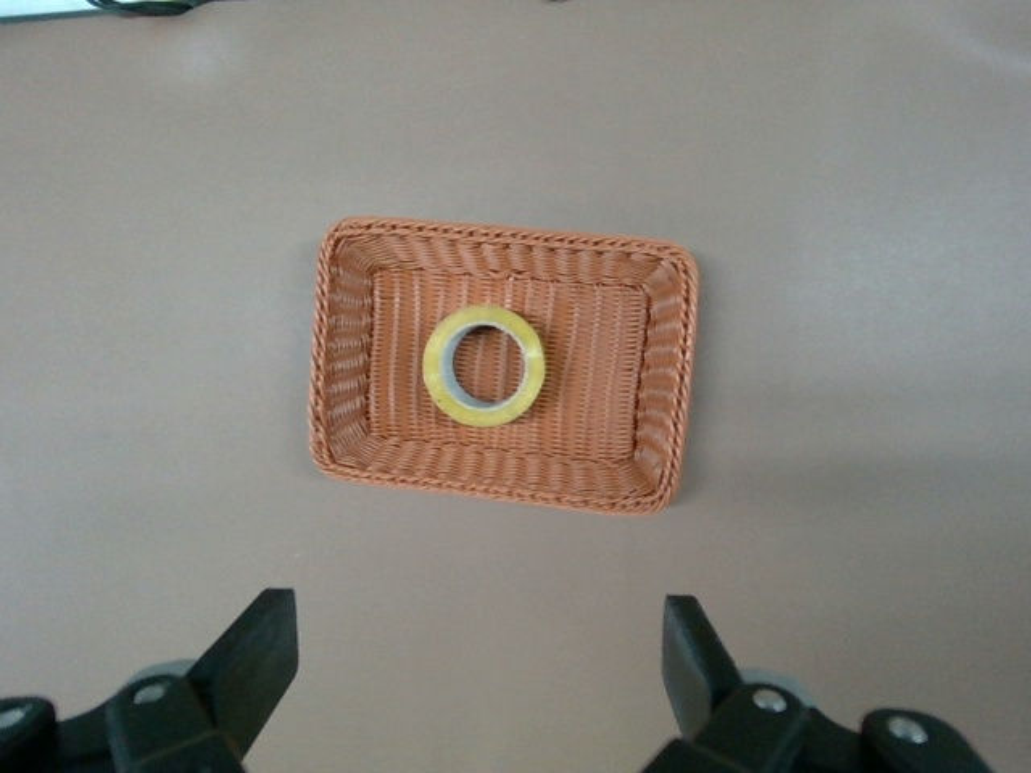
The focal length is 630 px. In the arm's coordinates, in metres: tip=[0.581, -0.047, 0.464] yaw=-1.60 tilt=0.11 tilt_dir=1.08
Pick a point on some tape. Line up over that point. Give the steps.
Tape: pixel (437, 367)
Going straight down, the gripper lands at: (557, 437)
Gap right in the picture ≈ -0.111 m
Gap up in the picture ≈ 0.072 m
Picture right, in the arm's axes = (cos(yaw), sin(yaw)) = (cos(-1.60), sin(-1.60)) = (-0.029, -1.000)
Picture up, in the arm's axes = (-sin(yaw), cos(yaw)) = (1.000, -0.029)
Move = gap right × picture right + gap up × picture up = -0.111 × (-0.029, -1.000) + 0.072 × (1.000, -0.029) = (0.075, 0.109) m
New position = tip + move = (0.581, -0.047) + (0.075, 0.109) = (0.656, 0.062) m
Length of the move = √(0.075² + 0.109²) = 0.132 m
Already lined up (within 0.02 m)? 0.132 ≥ 0.02, so no
